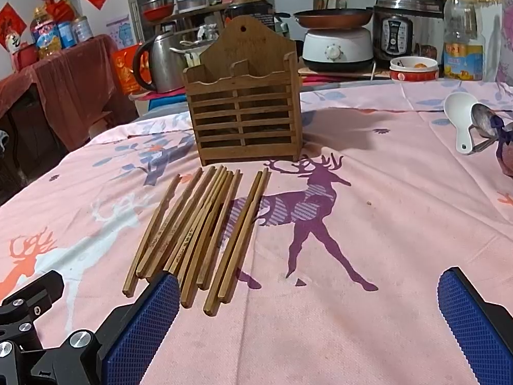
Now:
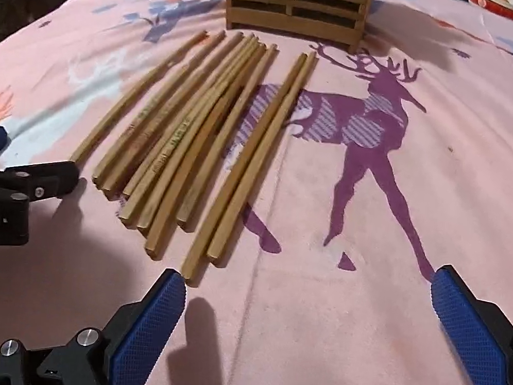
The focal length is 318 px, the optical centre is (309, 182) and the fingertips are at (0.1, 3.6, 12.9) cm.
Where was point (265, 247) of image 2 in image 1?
[251, 286]
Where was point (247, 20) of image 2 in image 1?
[215, 156]
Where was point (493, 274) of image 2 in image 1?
[406, 268]
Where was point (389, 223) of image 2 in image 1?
[327, 258]
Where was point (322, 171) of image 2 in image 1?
[281, 241]
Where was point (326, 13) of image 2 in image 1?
[269, 137]
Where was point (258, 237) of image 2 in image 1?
[247, 283]
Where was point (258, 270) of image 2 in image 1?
[249, 299]
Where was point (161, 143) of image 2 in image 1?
[177, 246]
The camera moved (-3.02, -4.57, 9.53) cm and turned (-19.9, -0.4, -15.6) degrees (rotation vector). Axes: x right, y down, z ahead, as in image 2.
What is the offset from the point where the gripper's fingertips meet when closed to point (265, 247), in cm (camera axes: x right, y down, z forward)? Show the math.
Same point in image 1: (251, 286)
Lens distortion: too large to triangulate
Estimated depth ≈ 14.1 cm
Right of the camera = (x - centre x) × depth / focal length = (265 - 309) × 14.1 / 318 = -2.0 cm
Down from the camera = (y - centre y) × depth / focal length = (247 - 182) × 14.1 / 318 = 2.9 cm
From the fingertips = (right, down, depth) - fingertips = (-2.0, 2.9, 14.1) - (0.1, 3.6, 12.9) = (-2.1, -0.7, 1.2) cm
Between the fingers? maybe
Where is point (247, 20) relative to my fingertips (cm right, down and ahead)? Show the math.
Same point in image 1: (215, 156)
Lens distortion: too large to triangulate
Estimated depth ≈ 29.3 cm
Right of the camera ≈ -6.4 cm
Down from the camera ≈ -16.6 cm
From the fingertips = (right, down, depth) - fingertips = (-6.4, -16.6, 29.3) - (0.1, 3.6, 12.9) = (-6.5, -20.2, 16.4) cm
Between the fingers? no
